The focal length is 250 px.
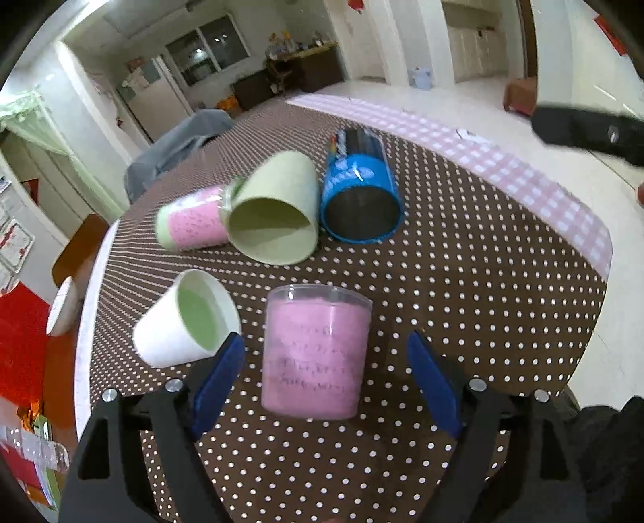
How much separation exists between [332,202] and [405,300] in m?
0.086

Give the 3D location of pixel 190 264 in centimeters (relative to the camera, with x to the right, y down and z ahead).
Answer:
(-16.0, -0.6, 26.6)

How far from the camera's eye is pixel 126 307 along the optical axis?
26.7 cm

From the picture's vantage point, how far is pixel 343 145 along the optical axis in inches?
7.48

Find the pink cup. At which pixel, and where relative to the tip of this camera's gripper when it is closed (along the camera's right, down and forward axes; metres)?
(316, 350), offset (-0.003, 0.001, -0.026)

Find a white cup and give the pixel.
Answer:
(187, 320)

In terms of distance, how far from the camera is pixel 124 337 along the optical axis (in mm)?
236

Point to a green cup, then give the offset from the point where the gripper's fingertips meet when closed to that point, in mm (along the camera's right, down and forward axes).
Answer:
(278,213), offset (-39, -83, 78)

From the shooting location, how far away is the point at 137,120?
7.465ft

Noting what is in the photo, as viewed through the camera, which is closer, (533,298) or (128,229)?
(533,298)

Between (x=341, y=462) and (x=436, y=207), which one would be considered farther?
(x=436, y=207)

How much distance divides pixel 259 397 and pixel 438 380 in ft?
0.421

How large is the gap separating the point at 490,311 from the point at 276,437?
0.169 m

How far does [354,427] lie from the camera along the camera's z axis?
0.128m

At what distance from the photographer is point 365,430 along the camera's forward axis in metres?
0.125

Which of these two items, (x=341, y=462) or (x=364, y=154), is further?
(x=364, y=154)

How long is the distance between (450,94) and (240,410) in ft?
10.618

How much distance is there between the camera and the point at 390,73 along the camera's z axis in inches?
95.28

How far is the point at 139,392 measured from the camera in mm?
182

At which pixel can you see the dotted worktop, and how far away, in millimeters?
[503,282], 147 millimeters

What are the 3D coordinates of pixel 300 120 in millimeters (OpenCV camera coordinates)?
(-47, -298, 431)
